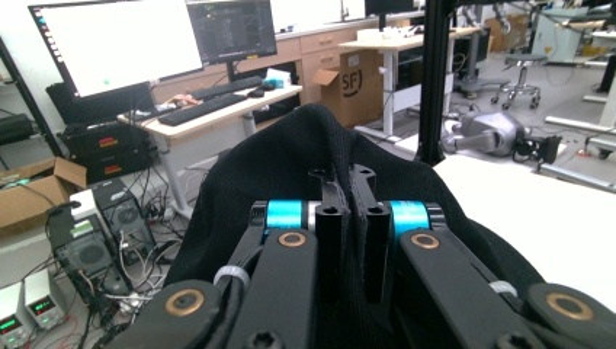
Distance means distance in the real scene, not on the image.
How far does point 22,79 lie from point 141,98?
122.8cm

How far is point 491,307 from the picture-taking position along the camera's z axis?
5.2cm

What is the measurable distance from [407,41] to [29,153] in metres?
2.841

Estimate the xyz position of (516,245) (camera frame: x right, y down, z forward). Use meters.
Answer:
(0.354, 0.120, 0.532)

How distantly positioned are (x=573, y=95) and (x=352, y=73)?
2235 mm

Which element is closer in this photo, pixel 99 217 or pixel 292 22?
pixel 99 217

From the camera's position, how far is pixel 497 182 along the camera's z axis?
70.6cm

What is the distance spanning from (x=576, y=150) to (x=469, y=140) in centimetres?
70.5

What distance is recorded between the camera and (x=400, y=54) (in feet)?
8.643

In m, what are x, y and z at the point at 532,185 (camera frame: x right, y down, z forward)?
(0.487, 0.024, 0.680)

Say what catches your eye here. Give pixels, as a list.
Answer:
- hat (291,156)

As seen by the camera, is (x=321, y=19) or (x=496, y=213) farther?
(x=321, y=19)

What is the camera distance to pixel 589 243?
51.6 cm

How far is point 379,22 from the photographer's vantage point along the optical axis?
9.996 feet

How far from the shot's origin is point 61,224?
49.91 inches

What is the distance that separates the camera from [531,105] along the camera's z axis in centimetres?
290.8

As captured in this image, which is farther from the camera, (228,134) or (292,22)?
(292,22)

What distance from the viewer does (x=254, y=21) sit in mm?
1821
